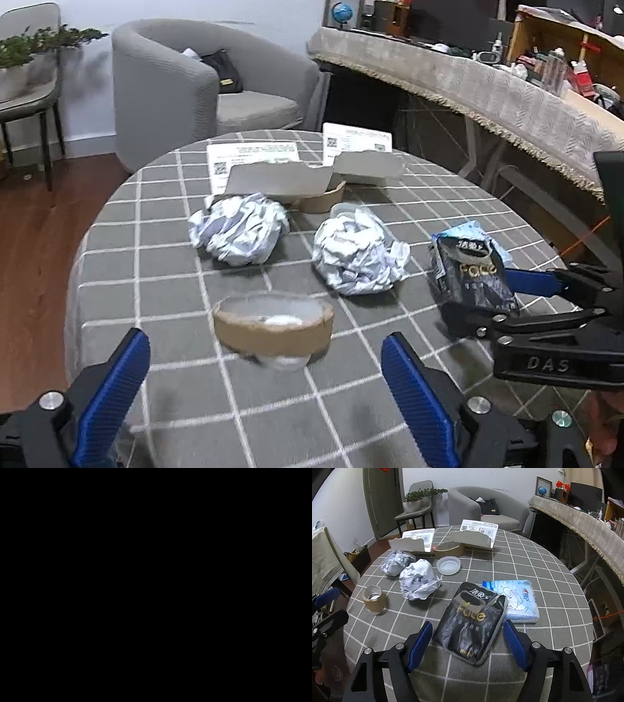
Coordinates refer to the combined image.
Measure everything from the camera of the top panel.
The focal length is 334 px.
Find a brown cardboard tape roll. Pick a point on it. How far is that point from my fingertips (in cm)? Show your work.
Where the fingertips would meet: pixel (262, 330), depth ≈ 13.1 cm
Brown cardboard tape roll: pixel (273, 331), depth ≈ 15.0 cm
Ahead = object depth − fingertip depth = 15.0 − 13.1 = 1.9 cm
Right of the fingertips ≈ 0.5 cm
Down from the fingertips ≈ 0.6 cm
Total distance = √(ahead² + right² + down²) = √(1.9² + 0.5² + 0.6²) = 2.1 cm
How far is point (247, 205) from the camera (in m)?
0.208
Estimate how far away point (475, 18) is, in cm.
99.5
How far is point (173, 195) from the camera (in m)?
0.280
